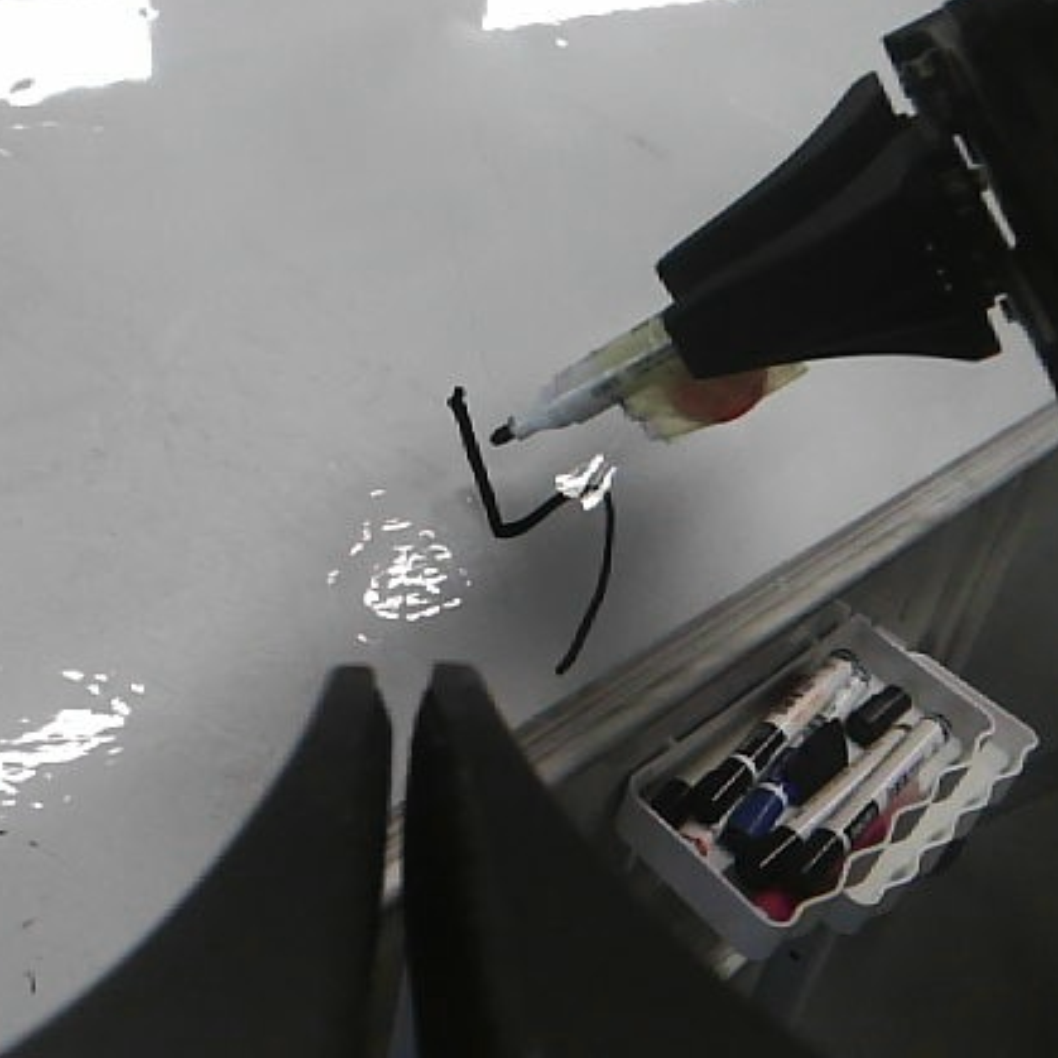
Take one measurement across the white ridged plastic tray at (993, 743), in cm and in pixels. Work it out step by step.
True size ≈ 11.9 cm
Edge pixels: (742, 702), (917, 877)
Size in the image = √((917 − 742)² + (877 − 702)²) = 247 px
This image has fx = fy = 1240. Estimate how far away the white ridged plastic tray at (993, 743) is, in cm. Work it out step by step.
Depth = focal length × true size ÷ size in the image = 1240 × 11.9 ÷ 247 = 59.7 cm
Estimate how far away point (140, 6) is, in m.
0.341
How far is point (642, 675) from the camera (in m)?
0.386
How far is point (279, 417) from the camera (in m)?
0.336
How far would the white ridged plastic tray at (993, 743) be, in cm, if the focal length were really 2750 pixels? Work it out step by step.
Depth = focal length × true size ÷ size in the image = 2750 × 11.9 ÷ 247 = 132.5 cm
